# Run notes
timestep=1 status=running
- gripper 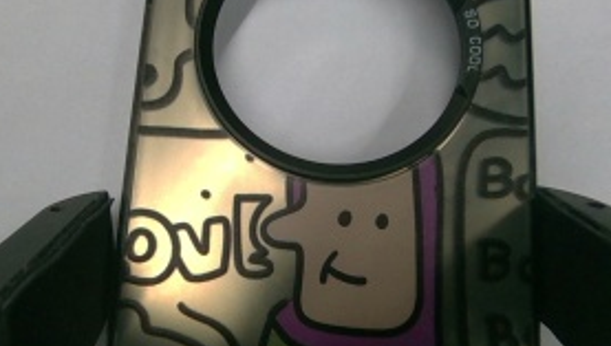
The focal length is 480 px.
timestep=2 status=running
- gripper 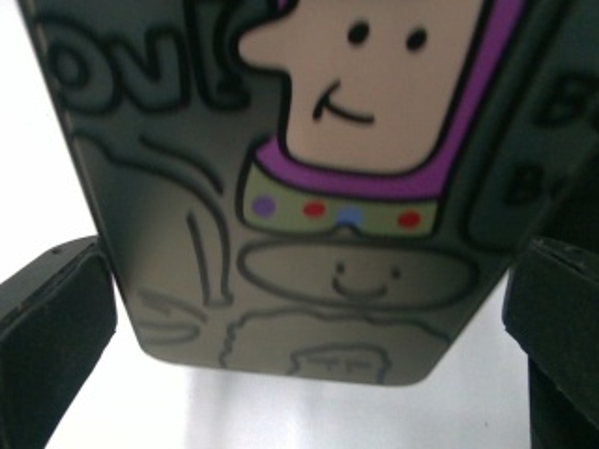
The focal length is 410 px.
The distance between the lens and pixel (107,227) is 65 mm.
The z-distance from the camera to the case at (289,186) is 58 mm.
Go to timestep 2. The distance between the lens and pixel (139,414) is 145 mm.
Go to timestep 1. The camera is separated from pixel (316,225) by 91 mm.
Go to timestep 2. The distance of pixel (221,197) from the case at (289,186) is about 10 mm.
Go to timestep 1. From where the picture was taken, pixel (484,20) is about 102 mm away.
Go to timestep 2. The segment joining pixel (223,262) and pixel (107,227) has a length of 20 mm.
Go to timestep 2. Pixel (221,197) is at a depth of 59 mm.
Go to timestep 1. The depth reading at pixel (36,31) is 105 mm.
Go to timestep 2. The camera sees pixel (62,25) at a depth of 44 mm.
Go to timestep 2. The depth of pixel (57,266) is 68 mm.
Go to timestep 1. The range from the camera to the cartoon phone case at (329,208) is 92 mm.
